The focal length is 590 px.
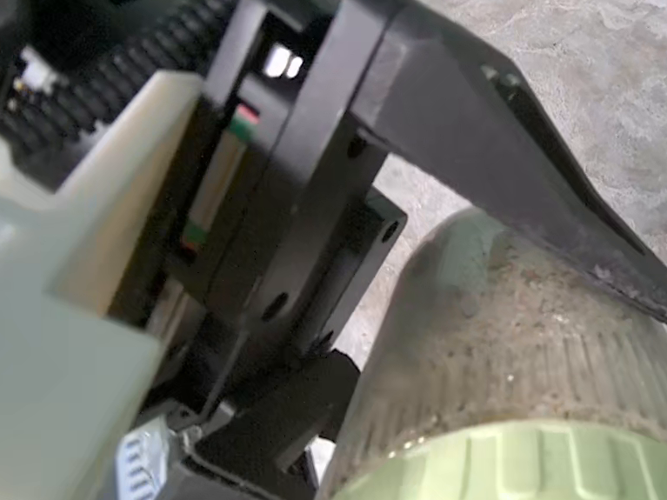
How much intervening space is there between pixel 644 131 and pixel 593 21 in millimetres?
127

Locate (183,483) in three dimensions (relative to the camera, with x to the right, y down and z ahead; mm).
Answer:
(-31, 49, 148)

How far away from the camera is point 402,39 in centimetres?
10.4

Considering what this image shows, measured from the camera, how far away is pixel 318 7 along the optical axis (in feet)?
0.38

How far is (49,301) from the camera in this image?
0.250 ft

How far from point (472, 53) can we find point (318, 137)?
1.26 inches

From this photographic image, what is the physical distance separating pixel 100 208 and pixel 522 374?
0.06 meters

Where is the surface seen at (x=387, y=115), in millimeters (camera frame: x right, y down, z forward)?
(10, -23, 109)

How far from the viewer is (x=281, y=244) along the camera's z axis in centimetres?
12.9

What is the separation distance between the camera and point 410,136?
109 mm

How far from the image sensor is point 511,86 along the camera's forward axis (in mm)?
108

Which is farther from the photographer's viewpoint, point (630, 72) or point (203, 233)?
point (630, 72)

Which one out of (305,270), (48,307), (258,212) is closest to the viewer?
(48,307)

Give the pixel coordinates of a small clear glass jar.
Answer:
(518,341)

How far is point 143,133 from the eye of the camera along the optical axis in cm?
10.7

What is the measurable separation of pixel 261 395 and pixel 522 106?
99 mm

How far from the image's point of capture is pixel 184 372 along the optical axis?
0.16 meters

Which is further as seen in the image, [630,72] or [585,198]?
[630,72]
